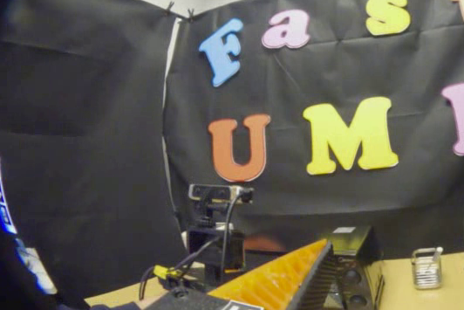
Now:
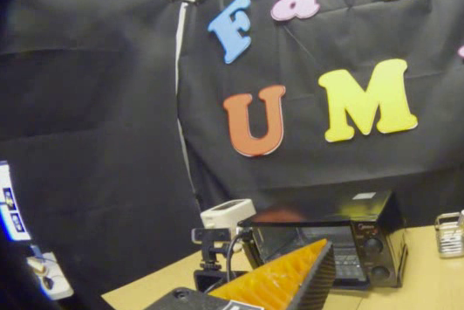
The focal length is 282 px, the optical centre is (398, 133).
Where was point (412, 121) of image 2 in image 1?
[392, 159]
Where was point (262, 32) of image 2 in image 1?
[251, 58]
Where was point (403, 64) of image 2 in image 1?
[387, 102]
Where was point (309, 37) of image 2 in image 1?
[297, 67]
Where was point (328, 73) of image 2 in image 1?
[313, 106]
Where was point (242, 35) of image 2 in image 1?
[231, 59]
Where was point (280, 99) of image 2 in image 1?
[264, 128]
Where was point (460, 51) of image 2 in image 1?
[444, 92]
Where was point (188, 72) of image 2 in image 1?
[176, 90]
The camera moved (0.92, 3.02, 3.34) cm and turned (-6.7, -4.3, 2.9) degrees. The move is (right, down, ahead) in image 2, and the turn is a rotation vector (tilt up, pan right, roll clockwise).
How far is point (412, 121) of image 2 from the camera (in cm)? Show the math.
Match in image 1: (392, 159)
Lens distortion: small
Corrected for the turn = (392, 159) rotated by (6.7, 4.3, -2.9) degrees = (414, 126)
Shift in y = 126 - 121 = 5 px, too small to triangulate
Depth by eye ≈ 102.7 cm
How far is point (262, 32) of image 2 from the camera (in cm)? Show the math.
Match in image 1: (251, 58)
Lens distortion: too large to triangulate
Depth by eye ≈ 112.4 cm
